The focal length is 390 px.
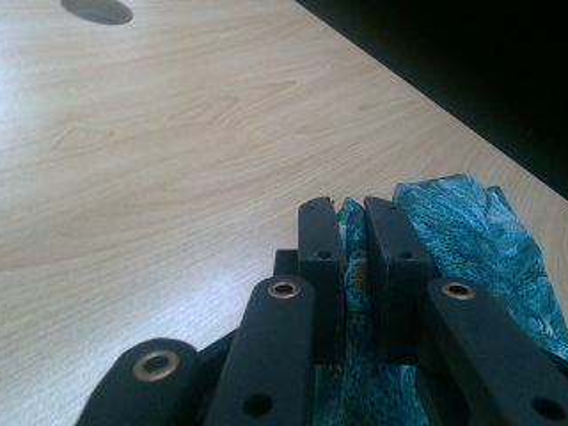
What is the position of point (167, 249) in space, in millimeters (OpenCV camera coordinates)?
(-55, 17, 189)

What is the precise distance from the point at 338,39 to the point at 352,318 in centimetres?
41.6

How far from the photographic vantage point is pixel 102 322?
158mm

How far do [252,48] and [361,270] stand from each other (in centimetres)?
31.0

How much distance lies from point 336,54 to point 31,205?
0.330 metres

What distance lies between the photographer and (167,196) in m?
0.210

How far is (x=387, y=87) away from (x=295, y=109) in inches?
5.58

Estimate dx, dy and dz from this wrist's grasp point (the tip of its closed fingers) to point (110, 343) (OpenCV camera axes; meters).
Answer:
(-0.085, 0.043, 0.041)

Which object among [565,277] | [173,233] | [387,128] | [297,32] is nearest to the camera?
[173,233]

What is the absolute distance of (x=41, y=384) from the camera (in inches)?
5.45

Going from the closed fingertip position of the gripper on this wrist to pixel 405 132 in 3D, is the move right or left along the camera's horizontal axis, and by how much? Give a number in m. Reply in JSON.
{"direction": "right", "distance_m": 0.094}

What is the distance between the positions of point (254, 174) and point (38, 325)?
5.35 inches

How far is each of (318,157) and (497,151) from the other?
22.7 centimetres

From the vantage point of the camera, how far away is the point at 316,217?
0.100 meters

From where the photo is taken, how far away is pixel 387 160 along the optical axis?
0.999 feet

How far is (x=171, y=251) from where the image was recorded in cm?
18.9

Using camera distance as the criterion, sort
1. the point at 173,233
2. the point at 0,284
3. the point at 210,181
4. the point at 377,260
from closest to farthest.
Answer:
the point at 377,260, the point at 0,284, the point at 173,233, the point at 210,181

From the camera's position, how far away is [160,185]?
0.213 meters

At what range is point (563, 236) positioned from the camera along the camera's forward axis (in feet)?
1.044

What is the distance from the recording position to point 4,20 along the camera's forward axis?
0.867ft

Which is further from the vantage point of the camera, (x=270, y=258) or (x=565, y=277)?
(x=565, y=277)

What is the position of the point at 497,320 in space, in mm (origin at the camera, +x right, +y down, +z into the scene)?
(35, 18, 60)

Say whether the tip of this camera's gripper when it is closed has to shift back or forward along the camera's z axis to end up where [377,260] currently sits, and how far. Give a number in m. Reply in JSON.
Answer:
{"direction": "back", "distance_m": 0.027}

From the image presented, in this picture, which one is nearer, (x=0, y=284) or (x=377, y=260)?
(x=377, y=260)

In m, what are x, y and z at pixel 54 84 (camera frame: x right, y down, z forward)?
(-0.137, -0.077, 0.240)

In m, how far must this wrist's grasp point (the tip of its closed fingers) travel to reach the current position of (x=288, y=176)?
0.143

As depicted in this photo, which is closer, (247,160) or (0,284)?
(0,284)
